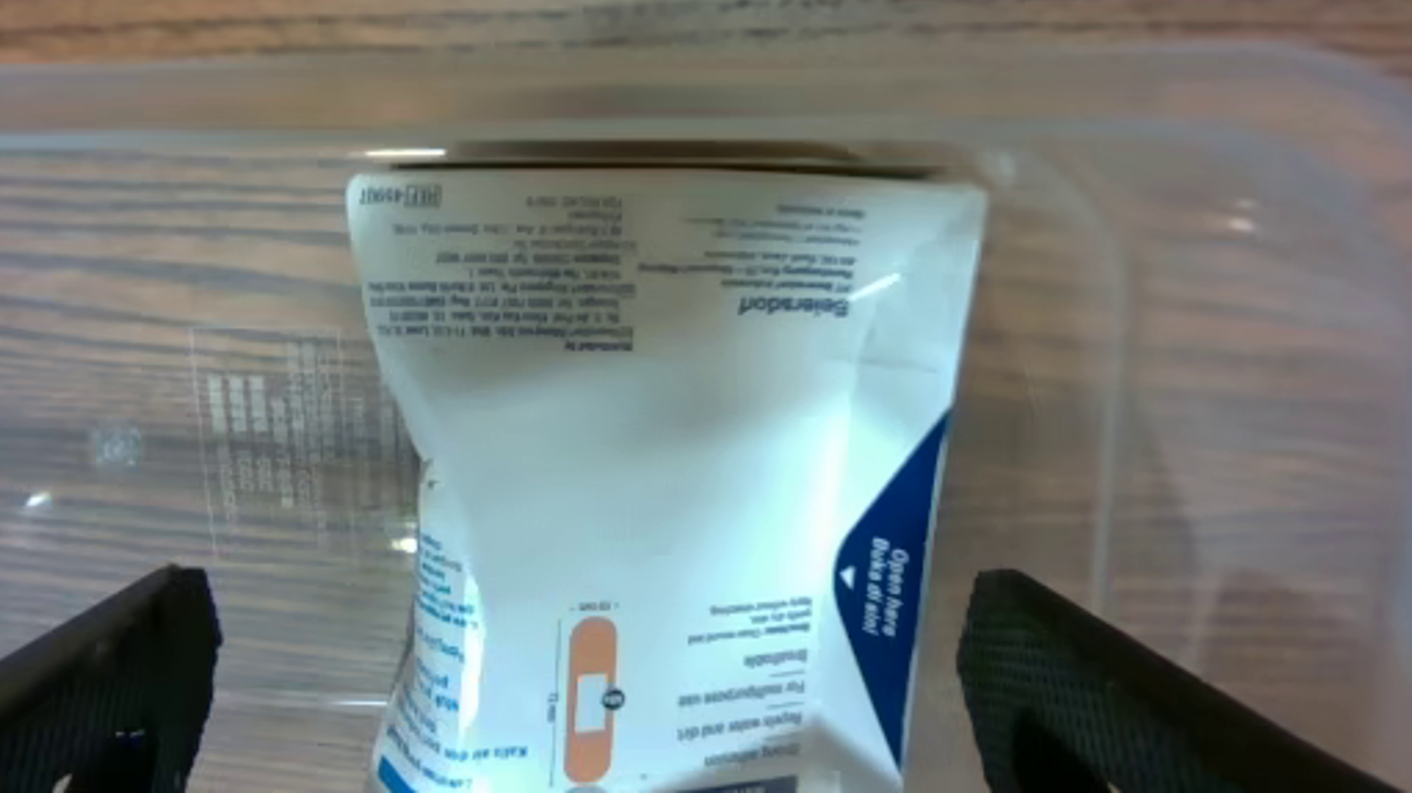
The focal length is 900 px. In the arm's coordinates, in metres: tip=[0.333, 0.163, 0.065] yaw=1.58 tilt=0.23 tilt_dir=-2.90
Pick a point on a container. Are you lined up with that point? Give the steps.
Container: pixel (40, 379)
Spot straight below the gripper: (586, 505)
Gap right in the image ≈ -0.111 m
Gap up in the image ≈ 0.000 m
Image right, in the arm's axes = (cos(yaw), sin(yaw)) = (cos(1.58), sin(1.58)) = (-0.009, 1.000)
Image up, in the arm's axes = (-sin(yaw), cos(yaw)) = (-1.000, -0.009)
Move = gap right · image right + gap up · image up = -0.111 · (-0.009, 1.000) + 0.000 · (-1.000, -0.009) = (0.001, -0.111) m
Target = tip + move = (0.333, 0.163) + (0.001, -0.111) = (0.334, 0.052) m
Length of the move = √(0.001² + (-0.111)²) = 0.111 m
Lined up (within 0.02 m)? 0.111 ≥ 0.02, so no
